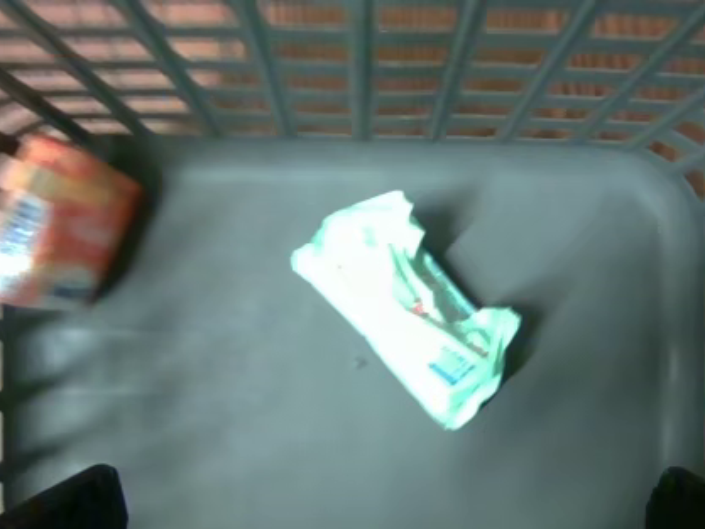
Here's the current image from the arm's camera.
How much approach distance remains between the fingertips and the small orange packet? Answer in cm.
around 15.8cm
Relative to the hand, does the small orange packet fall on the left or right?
left
